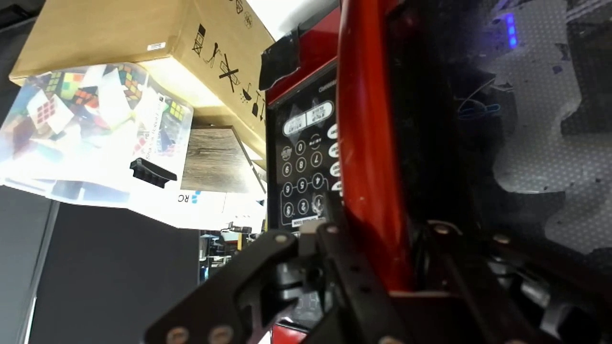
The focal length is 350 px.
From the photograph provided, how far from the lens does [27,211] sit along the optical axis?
114.2 cm

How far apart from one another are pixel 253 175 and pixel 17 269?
796 mm

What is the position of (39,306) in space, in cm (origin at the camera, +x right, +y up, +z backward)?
(-82.7, -41.5, -109.3)

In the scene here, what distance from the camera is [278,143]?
288 mm

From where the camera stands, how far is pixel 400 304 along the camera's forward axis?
0.092 m

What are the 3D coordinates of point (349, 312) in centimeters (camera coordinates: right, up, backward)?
(1.0, -3.3, -8.2)

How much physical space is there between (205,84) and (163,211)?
666 mm

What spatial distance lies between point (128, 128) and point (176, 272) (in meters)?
0.995

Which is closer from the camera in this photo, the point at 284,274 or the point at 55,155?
the point at 284,274

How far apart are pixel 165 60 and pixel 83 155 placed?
271 millimetres

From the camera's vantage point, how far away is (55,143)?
0.774 metres

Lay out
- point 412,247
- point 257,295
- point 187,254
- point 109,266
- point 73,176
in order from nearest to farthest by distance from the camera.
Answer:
1. point 257,295
2. point 412,247
3. point 73,176
4. point 109,266
5. point 187,254

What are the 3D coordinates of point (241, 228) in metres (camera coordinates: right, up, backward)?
(-0.242, -0.207, -1.325)

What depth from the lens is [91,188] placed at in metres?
1.022

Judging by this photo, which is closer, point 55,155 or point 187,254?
point 55,155

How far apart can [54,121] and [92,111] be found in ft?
0.317

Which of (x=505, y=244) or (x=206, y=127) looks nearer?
(x=505, y=244)

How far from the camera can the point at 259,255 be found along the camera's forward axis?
110 mm

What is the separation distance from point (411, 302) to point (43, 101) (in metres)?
1.005

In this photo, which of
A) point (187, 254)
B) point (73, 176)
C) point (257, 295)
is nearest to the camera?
point (257, 295)

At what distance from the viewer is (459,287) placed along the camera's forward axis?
92 millimetres

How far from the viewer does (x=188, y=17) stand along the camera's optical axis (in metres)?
0.793

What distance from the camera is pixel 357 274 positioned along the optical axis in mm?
95
